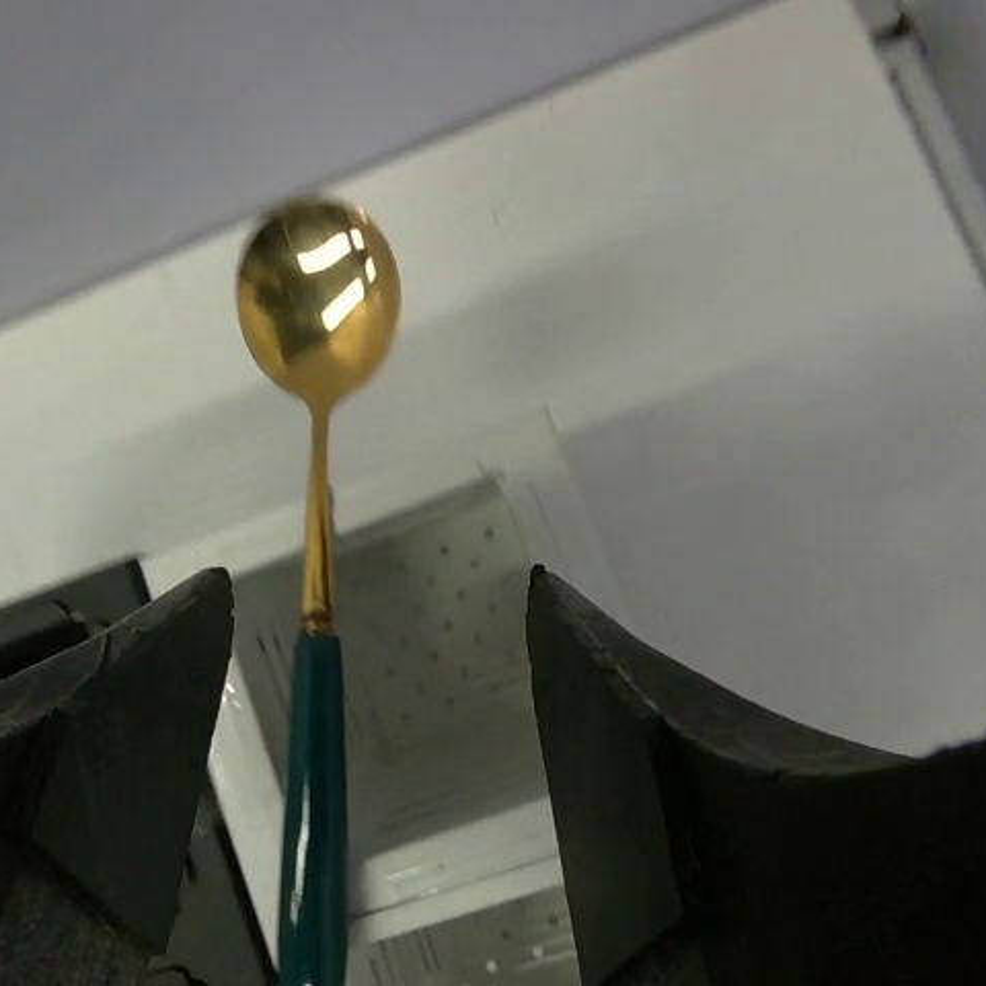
How far does the gold spoon @ <317, 272> lie from the point of view of this shot? No need to be exact. Tell me briefly.
The range from the camera to the gold spoon @ <317, 272> is 19 centimetres.
Should you shift left or right to be lined up with the dark green handle? Tell me briefly.
Relative to the end effector, the dark green handle falls on the left.
please estimate depth for the white container @ <485, 812>
No need to be exact. Tell me briefly.
Along the camera's viewing axis, the white container @ <485, 812> is 19 centimetres out.
